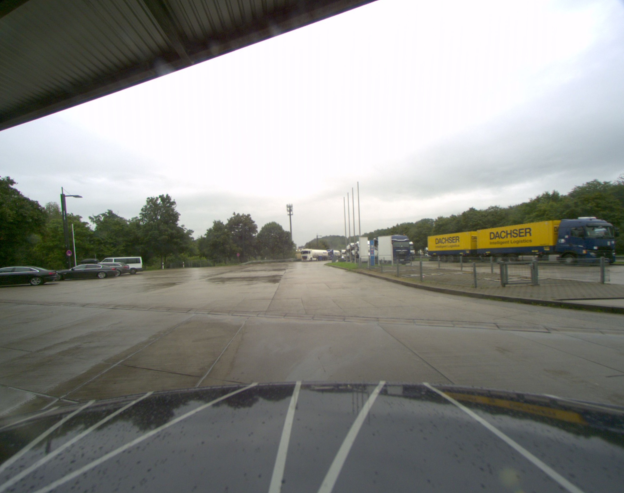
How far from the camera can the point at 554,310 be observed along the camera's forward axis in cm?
655

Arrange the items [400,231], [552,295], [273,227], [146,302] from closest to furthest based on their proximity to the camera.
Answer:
[552,295]
[146,302]
[273,227]
[400,231]

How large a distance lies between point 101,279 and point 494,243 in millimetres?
39671

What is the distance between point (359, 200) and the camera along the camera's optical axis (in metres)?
29.6

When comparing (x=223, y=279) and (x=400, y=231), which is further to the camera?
(x=400, y=231)

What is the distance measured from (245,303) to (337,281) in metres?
7.34

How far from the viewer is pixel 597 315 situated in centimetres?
602

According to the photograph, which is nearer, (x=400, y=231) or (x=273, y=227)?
(x=273, y=227)

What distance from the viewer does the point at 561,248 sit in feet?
73.3

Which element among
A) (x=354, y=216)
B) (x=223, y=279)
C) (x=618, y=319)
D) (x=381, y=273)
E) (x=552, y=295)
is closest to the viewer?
(x=618, y=319)

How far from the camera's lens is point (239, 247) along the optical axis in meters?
55.3

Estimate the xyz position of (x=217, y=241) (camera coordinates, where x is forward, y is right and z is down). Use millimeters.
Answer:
(52463, -20686, -1107)

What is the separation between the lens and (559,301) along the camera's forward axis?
7214 mm

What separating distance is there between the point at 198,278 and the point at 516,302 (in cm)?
1945

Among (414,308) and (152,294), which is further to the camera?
(152,294)

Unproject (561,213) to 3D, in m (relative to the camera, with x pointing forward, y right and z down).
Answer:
(39.87, 37.51, -4.93)

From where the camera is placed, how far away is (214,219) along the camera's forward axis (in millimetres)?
55175

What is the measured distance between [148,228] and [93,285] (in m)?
25.8

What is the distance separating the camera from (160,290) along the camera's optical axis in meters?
12.6

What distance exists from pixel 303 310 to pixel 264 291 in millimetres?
4495

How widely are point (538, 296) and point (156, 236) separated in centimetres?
4513

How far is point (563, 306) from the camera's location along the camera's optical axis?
6557mm

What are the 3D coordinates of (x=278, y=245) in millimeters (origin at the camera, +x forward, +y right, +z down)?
(67428, -9445, -305)
